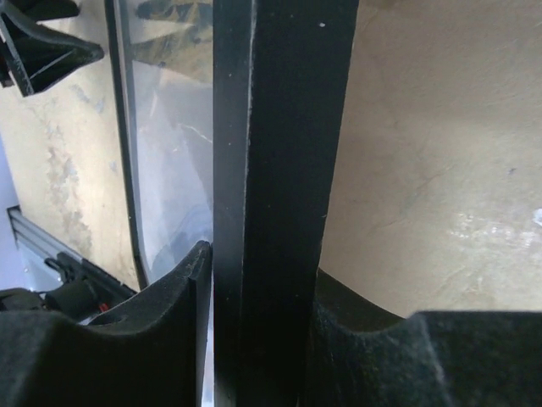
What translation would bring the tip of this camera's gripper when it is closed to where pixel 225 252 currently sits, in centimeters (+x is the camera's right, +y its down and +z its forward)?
(-0.2, -0.6, -5.9)

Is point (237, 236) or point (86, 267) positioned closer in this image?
point (237, 236)

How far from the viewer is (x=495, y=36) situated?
0.185 metres

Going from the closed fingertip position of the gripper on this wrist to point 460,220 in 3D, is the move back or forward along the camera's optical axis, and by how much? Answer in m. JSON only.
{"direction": "forward", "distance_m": 0.074}

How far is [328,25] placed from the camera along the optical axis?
0.068 metres

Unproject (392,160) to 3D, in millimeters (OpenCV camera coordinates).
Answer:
(76, -27, 234)

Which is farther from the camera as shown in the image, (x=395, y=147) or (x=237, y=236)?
(x=395, y=147)

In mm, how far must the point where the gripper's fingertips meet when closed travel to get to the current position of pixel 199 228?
228

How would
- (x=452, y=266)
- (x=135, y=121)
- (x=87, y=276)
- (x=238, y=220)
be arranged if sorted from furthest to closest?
(x=87, y=276) > (x=135, y=121) > (x=452, y=266) > (x=238, y=220)

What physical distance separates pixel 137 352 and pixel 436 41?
21.4cm

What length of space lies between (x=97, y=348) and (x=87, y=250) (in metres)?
0.572

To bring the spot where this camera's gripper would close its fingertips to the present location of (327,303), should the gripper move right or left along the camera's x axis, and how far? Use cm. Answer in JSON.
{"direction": "right", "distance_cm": 2.2}

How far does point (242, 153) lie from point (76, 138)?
45.6cm

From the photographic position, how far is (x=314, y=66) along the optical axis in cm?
7.0

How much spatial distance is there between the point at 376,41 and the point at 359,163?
0.243 feet

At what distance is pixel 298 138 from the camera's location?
0.074 meters

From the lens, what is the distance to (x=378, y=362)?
1.76 inches

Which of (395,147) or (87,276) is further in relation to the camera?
(87,276)

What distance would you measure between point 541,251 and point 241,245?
0.645 feet

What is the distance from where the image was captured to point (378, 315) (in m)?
0.076

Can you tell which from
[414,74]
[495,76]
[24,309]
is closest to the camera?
[495,76]

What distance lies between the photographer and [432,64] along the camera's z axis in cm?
20.5

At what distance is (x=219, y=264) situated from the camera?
0.312ft

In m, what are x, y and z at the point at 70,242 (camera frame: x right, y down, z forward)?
(-0.324, 0.062, 0.575)

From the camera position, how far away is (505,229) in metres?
0.210

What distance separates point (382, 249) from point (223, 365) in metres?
0.181

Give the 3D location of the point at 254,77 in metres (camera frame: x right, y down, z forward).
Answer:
(-0.003, -0.023, 0.068)
